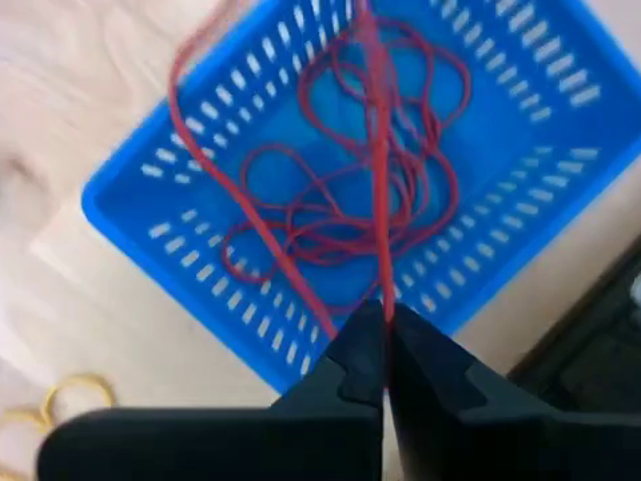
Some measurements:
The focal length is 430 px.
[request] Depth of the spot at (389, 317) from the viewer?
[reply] 9.4 cm
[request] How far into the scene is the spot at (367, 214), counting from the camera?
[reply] 18.9 cm
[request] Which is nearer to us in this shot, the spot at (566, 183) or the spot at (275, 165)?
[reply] the spot at (566, 183)
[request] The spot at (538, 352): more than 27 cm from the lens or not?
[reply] nope
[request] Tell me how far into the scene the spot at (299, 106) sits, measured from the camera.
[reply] 18.1 cm
